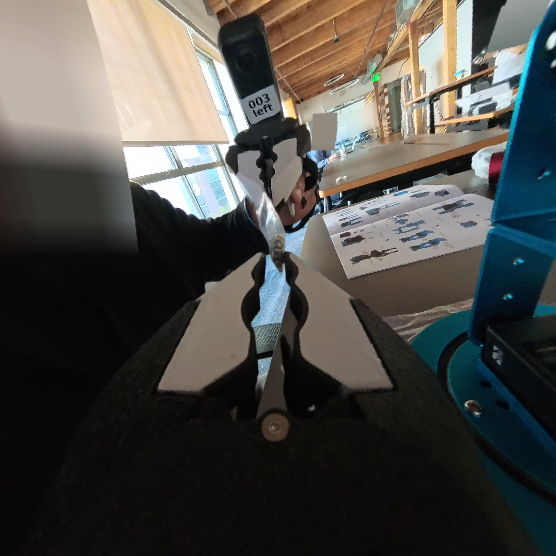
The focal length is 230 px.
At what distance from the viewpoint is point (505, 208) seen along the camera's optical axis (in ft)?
0.281

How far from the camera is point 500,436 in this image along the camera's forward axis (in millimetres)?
90

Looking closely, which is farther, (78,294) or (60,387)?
(78,294)

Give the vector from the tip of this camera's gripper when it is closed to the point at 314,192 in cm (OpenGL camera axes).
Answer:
(4.4, 8.5, -12.2)

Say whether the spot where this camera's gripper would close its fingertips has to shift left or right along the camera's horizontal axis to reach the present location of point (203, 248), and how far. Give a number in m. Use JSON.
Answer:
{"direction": "left", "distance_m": 0.129}

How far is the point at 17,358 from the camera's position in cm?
18.4

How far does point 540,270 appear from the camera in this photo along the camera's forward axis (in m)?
0.094

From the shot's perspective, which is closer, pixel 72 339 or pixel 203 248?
pixel 72 339

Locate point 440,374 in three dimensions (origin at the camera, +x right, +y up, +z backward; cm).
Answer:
(8.3, -4.9, -11.9)

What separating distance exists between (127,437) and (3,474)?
0.216 m

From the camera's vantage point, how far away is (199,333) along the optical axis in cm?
7.9

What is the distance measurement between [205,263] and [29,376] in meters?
0.256

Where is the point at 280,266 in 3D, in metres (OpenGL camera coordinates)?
(0.002, 0.007, -0.146)

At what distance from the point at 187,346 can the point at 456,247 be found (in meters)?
0.399

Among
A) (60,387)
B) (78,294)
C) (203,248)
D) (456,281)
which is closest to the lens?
(60,387)

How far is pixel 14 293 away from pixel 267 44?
308 millimetres

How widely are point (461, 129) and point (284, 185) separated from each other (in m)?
3.455

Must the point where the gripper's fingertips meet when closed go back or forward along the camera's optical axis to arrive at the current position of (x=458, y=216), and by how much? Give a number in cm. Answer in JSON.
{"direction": "forward", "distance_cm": 26.5}

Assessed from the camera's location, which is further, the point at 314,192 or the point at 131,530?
the point at 314,192

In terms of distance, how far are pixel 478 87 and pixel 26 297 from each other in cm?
443.4

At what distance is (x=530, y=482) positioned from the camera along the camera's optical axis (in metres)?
0.078

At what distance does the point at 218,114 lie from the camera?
3346 millimetres

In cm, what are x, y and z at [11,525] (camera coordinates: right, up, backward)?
(-18.5, -17.2, -16.2)

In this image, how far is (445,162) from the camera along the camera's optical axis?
0.972 metres

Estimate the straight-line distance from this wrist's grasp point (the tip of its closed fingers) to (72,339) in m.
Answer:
0.219

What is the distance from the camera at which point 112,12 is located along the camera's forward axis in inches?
72.87

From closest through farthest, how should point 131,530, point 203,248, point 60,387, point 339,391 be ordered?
point 131,530 < point 339,391 < point 60,387 < point 203,248
